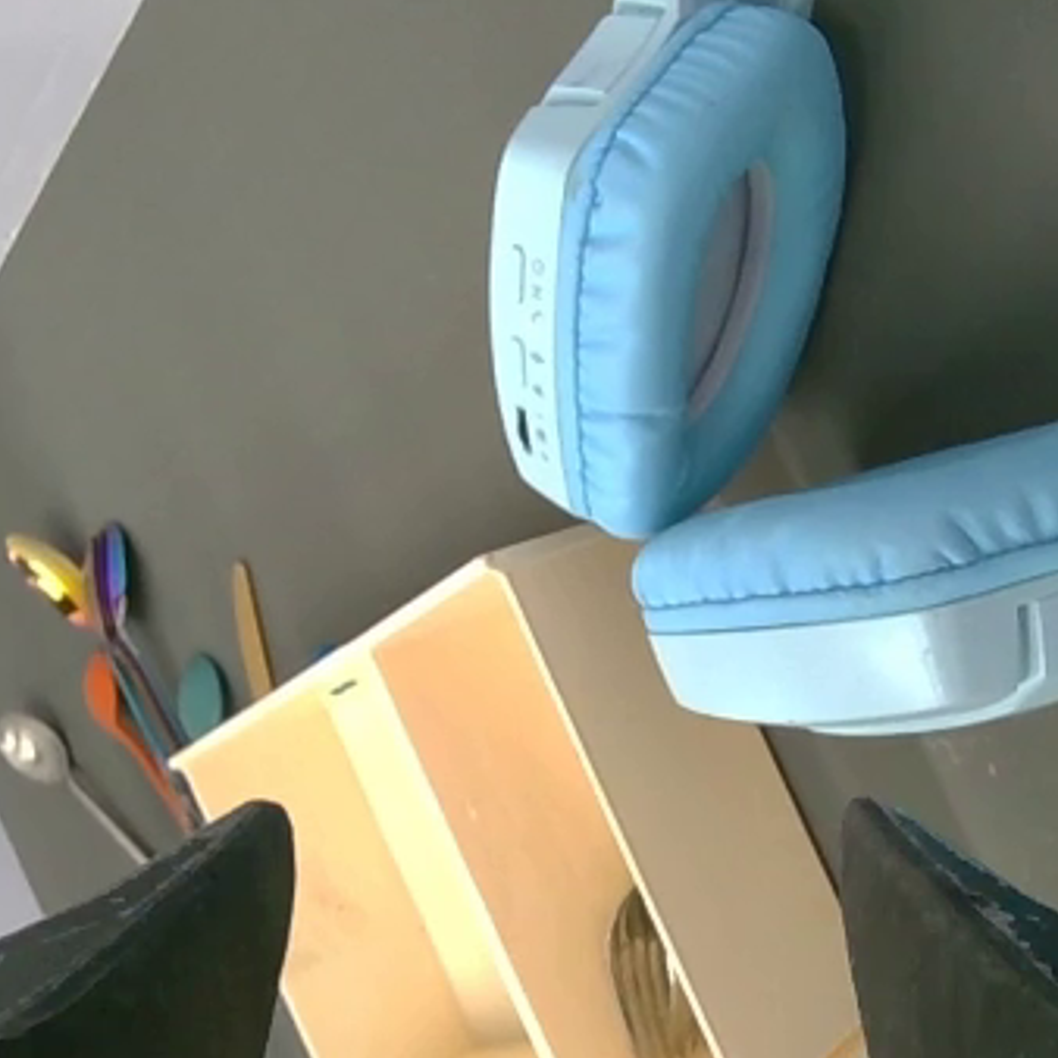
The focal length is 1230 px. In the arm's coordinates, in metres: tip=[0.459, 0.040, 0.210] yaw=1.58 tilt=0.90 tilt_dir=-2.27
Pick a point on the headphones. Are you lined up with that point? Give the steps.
Headphones: pixel (965, 583)
Spot straight below the gripper: (951, 638)
Gap right in the picture ≈ 0.000 m
Gap up in the picture ≈ 0.010 m
Picture right, in the arm's axes = (cos(yaw), sin(yaw)) = (cos(1.58), sin(1.58)) = (-0.009, 1.000)
Picture up, in the arm's axes = (-sin(yaw), cos(yaw)) = (-1.000, -0.009)
Move = gap right × picture right + gap up × picture up = 0.000 × (-0.009, 1.000) + 0.010 × (-1.000, -0.009) = (-0.010, 0.000) m
New position = tip + move = (0.459, 0.040) + (-0.010, 0.000) = (0.449, 0.040) m
Length of the move = √((-0.010)² + 0.000²) = 0.010 m
Lined up (within 0.02 m)? 0.010 < 0.02, so yes
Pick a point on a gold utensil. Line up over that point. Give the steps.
Gold utensil: pixel (652, 1003)
Spot straight below the gripper: (951, 638)
Gap right in the picture ≈ -0.116 m
Gap up in the picture ≈ -0.165 m
Picture right, in the arm's axes = (cos(yaw), sin(yaw)) = (cos(1.58), sin(1.58)) = (-0.009, 1.000)
Picture up, in the arm's axes = (-sin(yaw), cos(yaw)) = (-1.000, -0.009)
Move = gap right × picture right + gap up × picture up = -0.116 × (-0.009, 1.000) + (-0.165) × (-1.000, -0.009) = (0.166, -0.115) m
New position = tip + move = (0.459, 0.040) + (0.166, -0.115) = (0.625, -0.075) m
Length of the move = √(0.166² + (-0.115)²) = 0.202 m
Lined up before moving (within 0.02 m)? 0.202 ≥ 0.02, so no
